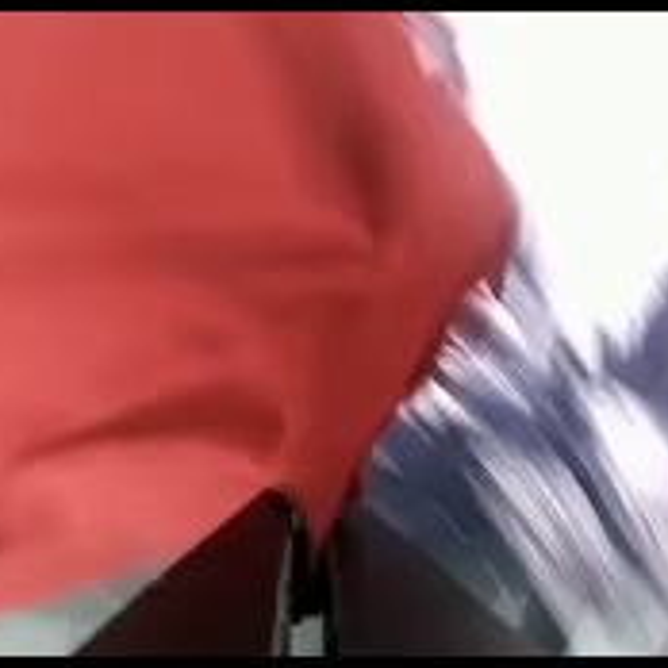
- Find the distance between the spot at pixel (631,239) and the camera. Report lengths in inches. A rough figure will do. Number only.
= 9
- From this vantage point, how far off is the spot at pixel (508,113), in inches? A rough figure will do. Number only.
= 9
- The spot at pixel (190,566) is how far from the camera, in inches? A rough figure will do. Number only.
= 5
- What depth would a depth sensor at the camera report for the spot at pixel (666,94), in inches? A rough figure will do. Number only.
= 8
- What's the camera depth reading for the spot at pixel (289,554), in inches? A rough figure will do. Number only.
= 5
- Looking at this photo, is the spot at pixel (566,262) or the spot at pixel (374,566) farther from where the picture was taken?
= spot at pixel (566,262)
- Calculate the distance from the spot at pixel (289,554) to the spot at pixel (508,113). Report lengths in inches. A rough figure will do. Number only.
= 5
- How far from the spot at pixel (374,566) is the spot at pixel (631,239), in inches? A rough figure will do. Number only.
= 5
